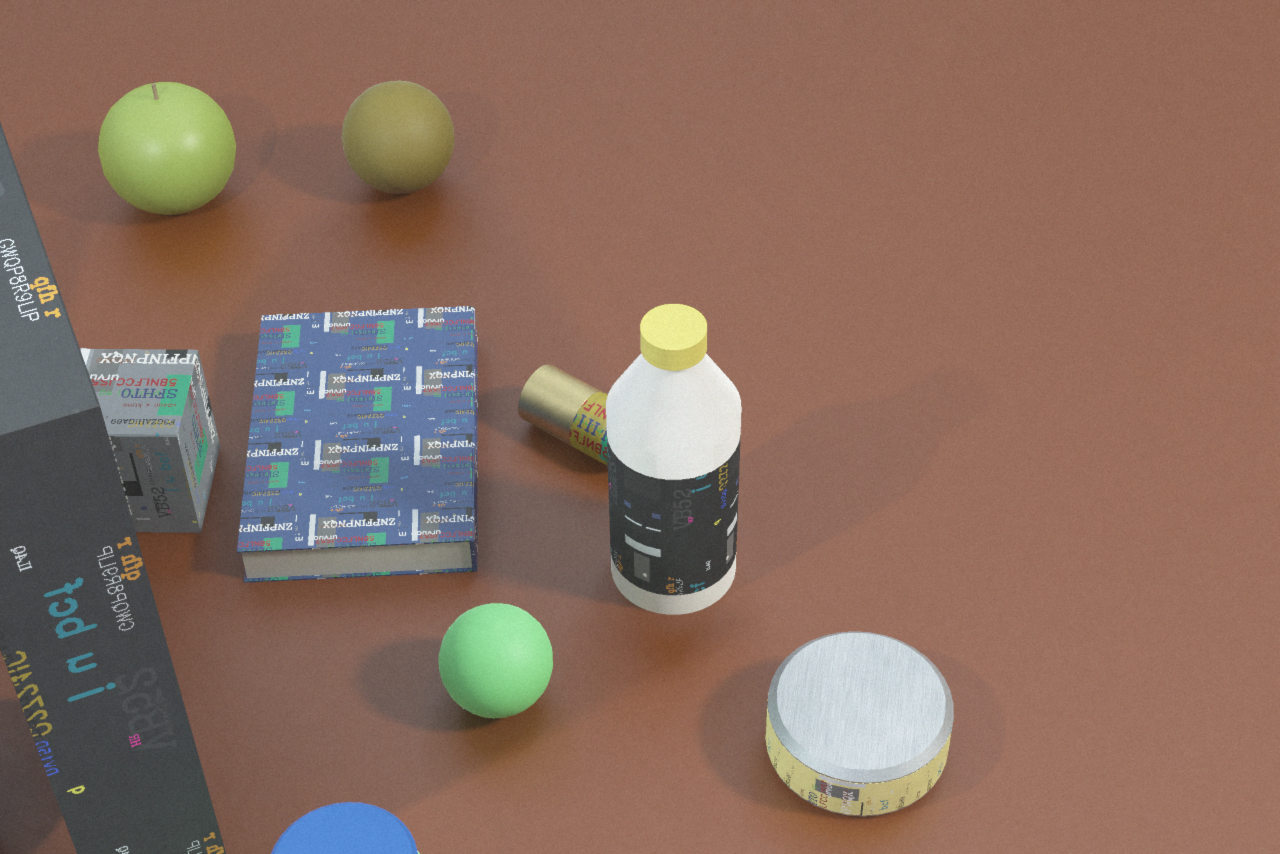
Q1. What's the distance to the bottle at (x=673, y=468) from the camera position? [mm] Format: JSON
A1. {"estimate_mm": 957}

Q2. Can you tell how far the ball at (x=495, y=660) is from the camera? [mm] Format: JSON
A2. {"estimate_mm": 956}

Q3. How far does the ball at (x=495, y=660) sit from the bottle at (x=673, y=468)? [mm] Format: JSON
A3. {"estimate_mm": 120}

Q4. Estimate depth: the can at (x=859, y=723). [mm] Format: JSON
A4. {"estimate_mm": 945}

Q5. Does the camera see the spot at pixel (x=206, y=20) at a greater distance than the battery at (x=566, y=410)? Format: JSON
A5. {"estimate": true}

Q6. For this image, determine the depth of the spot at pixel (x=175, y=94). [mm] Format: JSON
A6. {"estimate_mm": 1213}

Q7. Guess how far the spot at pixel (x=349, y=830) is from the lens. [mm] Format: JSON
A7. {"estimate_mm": 829}

